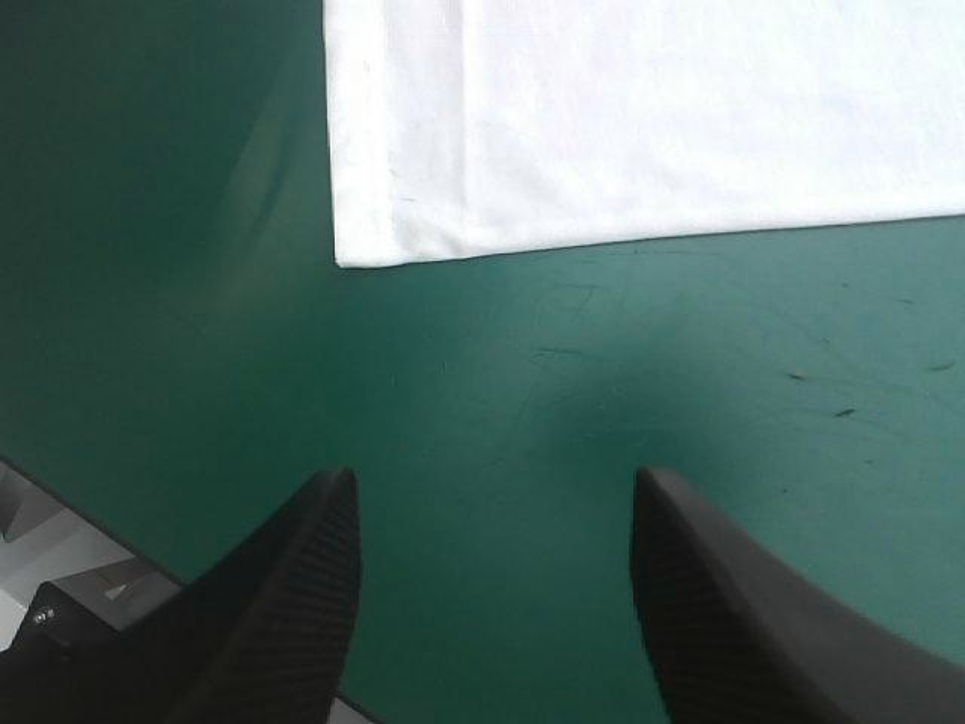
<question>Check whether the cloth seen at [498, 127] sits less than 230 mm away from the jaw tips.
(A) Yes
(B) No</question>
<answer>(A)</answer>
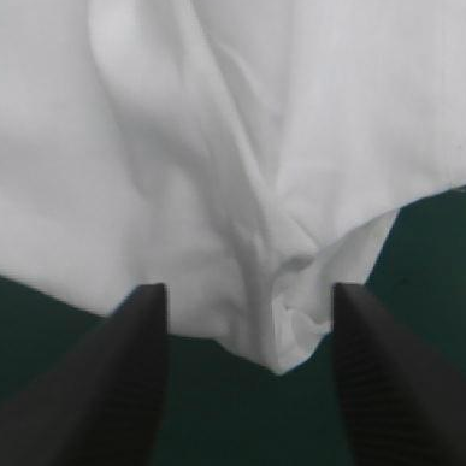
<question>Check whether the cloth seen at [200, 101] sits less than 90 mm away from the jaw tips.
(A) No
(B) Yes</question>
<answer>(B)</answer>
